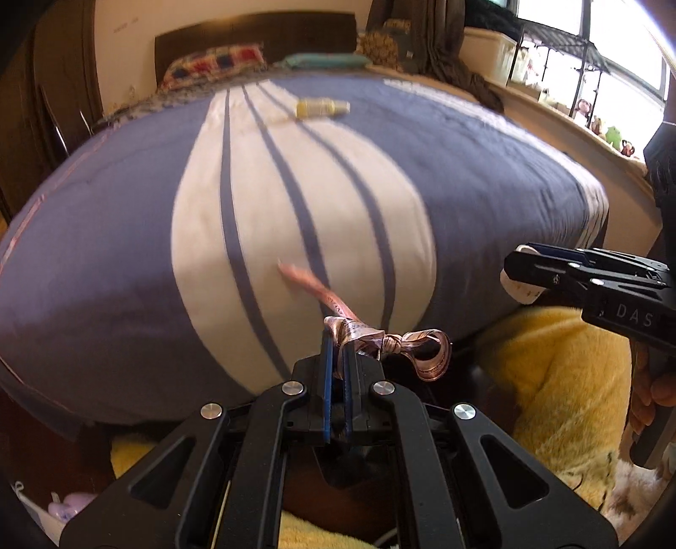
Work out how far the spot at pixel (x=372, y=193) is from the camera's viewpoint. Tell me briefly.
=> Looks like 20.4cm.
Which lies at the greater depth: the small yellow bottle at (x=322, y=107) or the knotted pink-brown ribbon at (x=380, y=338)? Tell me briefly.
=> the small yellow bottle
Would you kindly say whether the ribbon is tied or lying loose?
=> The ribbon is tied in a knot with a loop.
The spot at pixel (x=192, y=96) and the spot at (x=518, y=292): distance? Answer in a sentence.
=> I'd say 126.6cm.
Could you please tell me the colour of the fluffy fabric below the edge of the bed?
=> Mustard yellow
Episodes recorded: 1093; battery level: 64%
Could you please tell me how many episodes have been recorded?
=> 1093 episodes
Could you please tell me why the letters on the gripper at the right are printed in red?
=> The letters on that gripper are actually white or light grey, not red.
